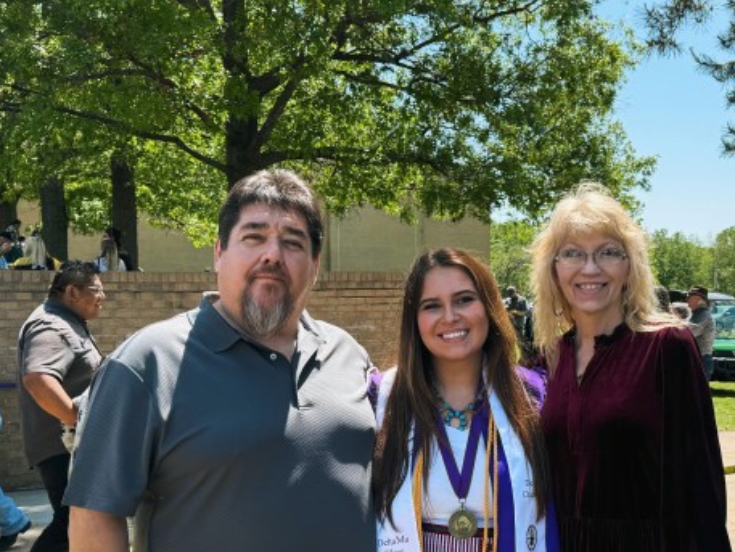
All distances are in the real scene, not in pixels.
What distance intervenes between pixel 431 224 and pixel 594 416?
36648mm

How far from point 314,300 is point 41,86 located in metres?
3.86

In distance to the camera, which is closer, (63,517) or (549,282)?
(549,282)

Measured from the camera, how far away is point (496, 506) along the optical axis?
7.65 ft

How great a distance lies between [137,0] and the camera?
1099cm

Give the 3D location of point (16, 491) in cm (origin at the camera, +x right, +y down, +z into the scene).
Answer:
(-327, 204, 910)

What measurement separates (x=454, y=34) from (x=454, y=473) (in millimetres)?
11710

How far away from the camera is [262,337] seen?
228cm

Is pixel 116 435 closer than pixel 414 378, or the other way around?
pixel 116 435

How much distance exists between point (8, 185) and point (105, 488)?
15058 mm

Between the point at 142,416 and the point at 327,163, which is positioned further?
the point at 327,163

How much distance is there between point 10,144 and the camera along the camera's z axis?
12128 millimetres

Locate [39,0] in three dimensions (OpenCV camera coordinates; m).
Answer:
(-3.47, -2.91, 10.68)

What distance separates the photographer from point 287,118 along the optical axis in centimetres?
1403

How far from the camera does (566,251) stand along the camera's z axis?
2.69 metres

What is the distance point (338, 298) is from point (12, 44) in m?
4.34

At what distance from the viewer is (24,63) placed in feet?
35.1

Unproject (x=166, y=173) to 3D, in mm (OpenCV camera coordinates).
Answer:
(-3725, -1902, 18297)

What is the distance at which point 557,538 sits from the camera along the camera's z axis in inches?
95.6

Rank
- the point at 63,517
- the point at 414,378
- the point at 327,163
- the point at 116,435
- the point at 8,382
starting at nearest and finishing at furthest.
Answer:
the point at 116,435
the point at 414,378
the point at 63,517
the point at 8,382
the point at 327,163

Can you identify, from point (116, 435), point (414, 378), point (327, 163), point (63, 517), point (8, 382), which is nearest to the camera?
point (116, 435)

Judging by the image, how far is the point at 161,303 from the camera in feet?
33.0

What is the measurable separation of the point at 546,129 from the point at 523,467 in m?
12.0
